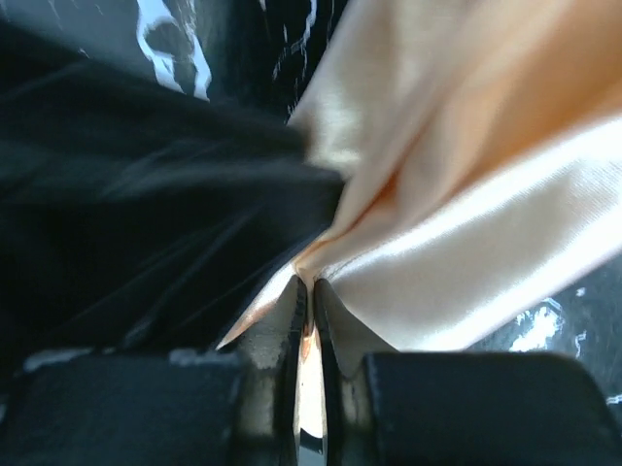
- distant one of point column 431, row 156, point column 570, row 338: Point column 570, row 338
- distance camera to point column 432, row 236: 119 mm
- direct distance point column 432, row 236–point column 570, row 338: 65 mm
